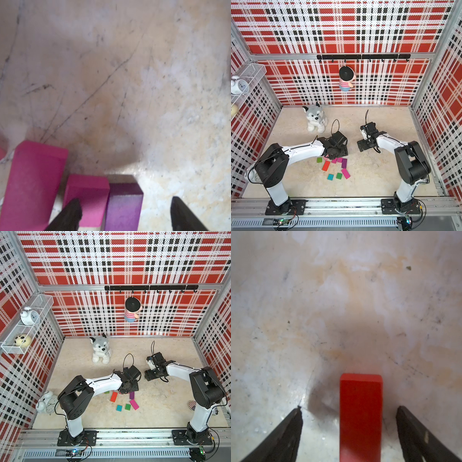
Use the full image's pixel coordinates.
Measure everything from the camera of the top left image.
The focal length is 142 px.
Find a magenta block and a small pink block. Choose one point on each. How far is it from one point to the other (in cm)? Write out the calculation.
Magenta block: at (29, 191), depth ≈ 8.7 cm
Small pink block: at (88, 196), depth ≈ 9.9 cm
Offset across the image ≈ 3.5 cm
Depth offset = 9.9 − 8.7 = 1.2 cm
Straight-line distance = √(offset across the image² + depth offset²) = √(3.5² + 1.2²) = 3.7 cm
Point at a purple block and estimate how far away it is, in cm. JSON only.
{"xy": [121, 218], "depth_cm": 11.1}
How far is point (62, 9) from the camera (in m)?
0.09
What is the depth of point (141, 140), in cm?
11.8
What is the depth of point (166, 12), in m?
0.10
